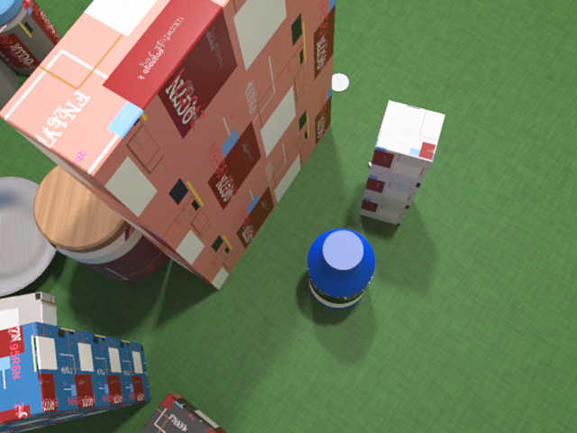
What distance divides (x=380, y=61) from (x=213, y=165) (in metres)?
0.319

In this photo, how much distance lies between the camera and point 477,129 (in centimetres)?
57.5

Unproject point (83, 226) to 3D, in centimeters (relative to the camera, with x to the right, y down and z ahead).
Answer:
(-15.9, 0.8, 43.1)

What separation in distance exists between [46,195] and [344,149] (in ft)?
0.954

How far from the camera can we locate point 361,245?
16.17 inches

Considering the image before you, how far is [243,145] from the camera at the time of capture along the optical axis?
1.270 feet

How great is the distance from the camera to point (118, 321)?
1.767 ft

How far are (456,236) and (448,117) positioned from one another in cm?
12.9

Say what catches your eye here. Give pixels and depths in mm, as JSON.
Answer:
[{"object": "coin", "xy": [339, 82], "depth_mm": 597}, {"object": "bottle", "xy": [340, 268], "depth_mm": 407}, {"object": "box", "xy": [400, 161], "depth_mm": 405}, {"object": "jar", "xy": [92, 230], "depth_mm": 430}]

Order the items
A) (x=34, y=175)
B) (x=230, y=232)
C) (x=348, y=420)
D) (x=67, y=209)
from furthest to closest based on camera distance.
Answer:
(x=34, y=175)
(x=348, y=420)
(x=230, y=232)
(x=67, y=209)

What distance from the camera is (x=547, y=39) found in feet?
1.971

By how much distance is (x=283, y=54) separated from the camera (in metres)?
0.361

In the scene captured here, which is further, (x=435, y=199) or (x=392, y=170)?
(x=435, y=199)

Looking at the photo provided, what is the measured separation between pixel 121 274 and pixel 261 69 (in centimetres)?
26.1

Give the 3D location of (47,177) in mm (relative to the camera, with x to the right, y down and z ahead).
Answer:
(-193, -31, 445)

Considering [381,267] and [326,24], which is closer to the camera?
[326,24]

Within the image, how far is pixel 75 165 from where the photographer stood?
246mm

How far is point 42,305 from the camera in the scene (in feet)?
1.700
